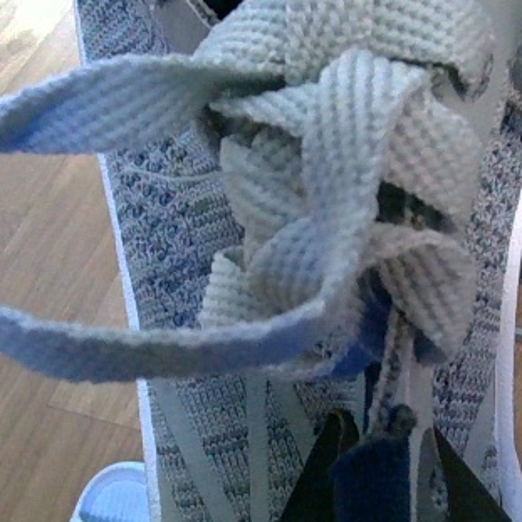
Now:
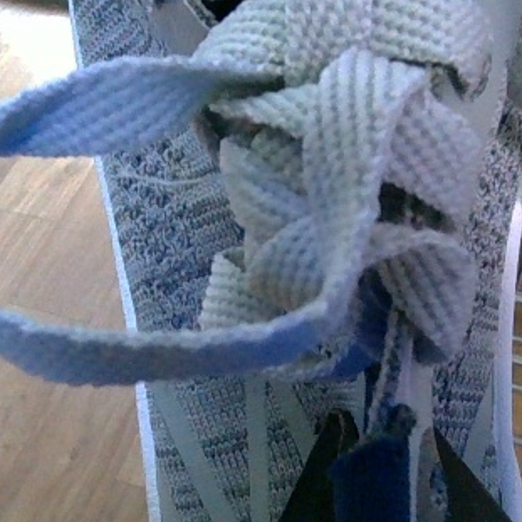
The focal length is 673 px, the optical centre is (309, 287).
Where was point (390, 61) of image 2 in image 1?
moved
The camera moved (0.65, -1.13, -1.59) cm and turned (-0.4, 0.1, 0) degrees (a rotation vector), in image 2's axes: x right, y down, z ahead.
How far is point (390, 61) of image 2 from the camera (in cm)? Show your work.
In image 1: it moved, so can't triangulate
Estimated depth ≈ 6.7 cm
